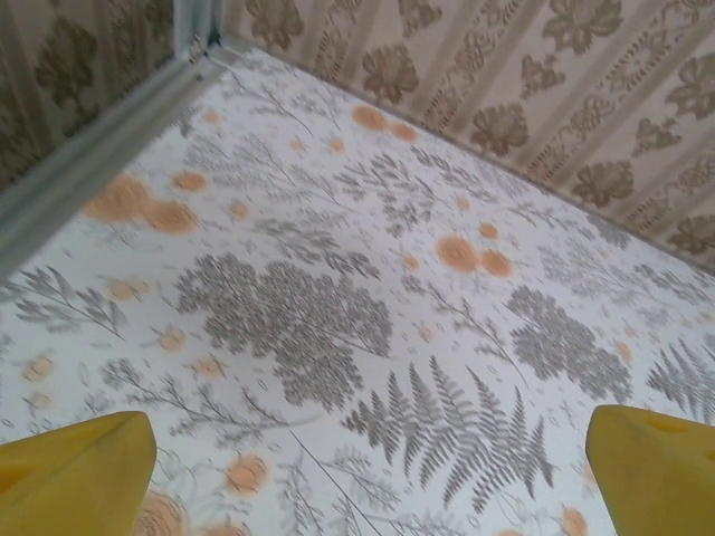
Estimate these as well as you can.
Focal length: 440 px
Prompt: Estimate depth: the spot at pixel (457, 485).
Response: The spot at pixel (457, 485) sits about 0.282 meters away.

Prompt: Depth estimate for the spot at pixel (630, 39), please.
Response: Its depth is about 0.403 meters.

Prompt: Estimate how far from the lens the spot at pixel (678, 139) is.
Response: Looks like 0.455 meters.

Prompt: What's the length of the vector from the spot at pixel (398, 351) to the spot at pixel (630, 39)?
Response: It's about 0.364 meters.

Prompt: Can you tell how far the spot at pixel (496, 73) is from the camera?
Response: Somewhere near 0.458 meters.

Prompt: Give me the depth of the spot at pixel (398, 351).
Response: Depth: 0.323 meters.

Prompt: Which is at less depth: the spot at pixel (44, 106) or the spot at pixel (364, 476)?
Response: The spot at pixel (364, 476), I think.

